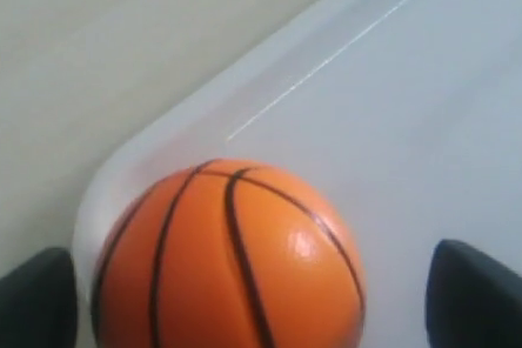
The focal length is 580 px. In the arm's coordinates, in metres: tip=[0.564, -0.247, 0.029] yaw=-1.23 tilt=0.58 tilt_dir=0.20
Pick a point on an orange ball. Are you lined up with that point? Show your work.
Orange ball: pixel (229, 302)
Where the gripper would land: (260, 311)
Gap right in the picture ≈ -0.008 m
Gap up in the picture ≈ 0.003 m
Picture right, in the arm's axes = (cos(yaw), sin(yaw)) = (cos(-1.23), sin(-1.23)) = (0.334, -0.942)
Picture up, in the arm's axes = (-sin(yaw), cos(yaw)) = (0.942, 0.334)
Move = gap right × picture right + gap up × picture up = -0.008 × (0.334, -0.942) + 0.003 × (0.942, 0.334) = (0.000, 0.009) m
Goal = tip + move = (0.564, -0.247) + (0.000, 0.009) = (0.564, -0.238) m
Length of the move = √(0.000² + 0.009²) = 0.009 m
Lined up (within 0.02 m)? 0.009 < 0.02, so yes
